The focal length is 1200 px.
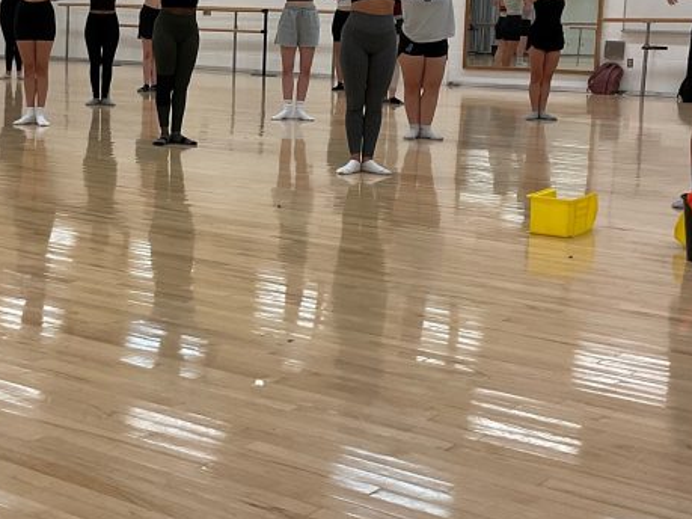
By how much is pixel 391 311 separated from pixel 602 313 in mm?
702

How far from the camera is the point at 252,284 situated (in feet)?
13.8

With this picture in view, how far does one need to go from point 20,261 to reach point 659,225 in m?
3.04

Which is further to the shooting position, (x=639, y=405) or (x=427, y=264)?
(x=427, y=264)

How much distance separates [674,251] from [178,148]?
376 centimetres

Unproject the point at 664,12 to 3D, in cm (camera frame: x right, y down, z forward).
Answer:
(420, -329, 1621)

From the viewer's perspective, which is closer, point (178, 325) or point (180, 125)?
point (178, 325)

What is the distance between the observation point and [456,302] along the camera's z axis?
410 centimetres

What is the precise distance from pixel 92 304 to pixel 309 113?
24.7 ft

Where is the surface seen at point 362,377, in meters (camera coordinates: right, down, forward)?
(0.04, 0.31, 3.22)

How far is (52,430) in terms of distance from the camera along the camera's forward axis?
2.68 m

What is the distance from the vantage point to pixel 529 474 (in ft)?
8.54

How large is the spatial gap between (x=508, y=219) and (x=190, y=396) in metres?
3.10

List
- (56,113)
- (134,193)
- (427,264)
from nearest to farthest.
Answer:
(427,264) < (134,193) < (56,113)

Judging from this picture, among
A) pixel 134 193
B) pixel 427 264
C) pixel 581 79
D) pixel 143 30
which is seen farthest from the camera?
pixel 581 79

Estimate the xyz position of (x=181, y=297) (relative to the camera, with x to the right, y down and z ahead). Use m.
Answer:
(-0.55, 0.13, 3.96)

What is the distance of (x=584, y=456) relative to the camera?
2.73m

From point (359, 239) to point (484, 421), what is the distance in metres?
2.30

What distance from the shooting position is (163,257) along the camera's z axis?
458cm

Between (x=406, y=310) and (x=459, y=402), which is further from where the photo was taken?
(x=406, y=310)

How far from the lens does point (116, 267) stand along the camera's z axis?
4.36 m

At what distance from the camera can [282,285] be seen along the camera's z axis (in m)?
4.22

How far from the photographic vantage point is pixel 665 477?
2635 millimetres
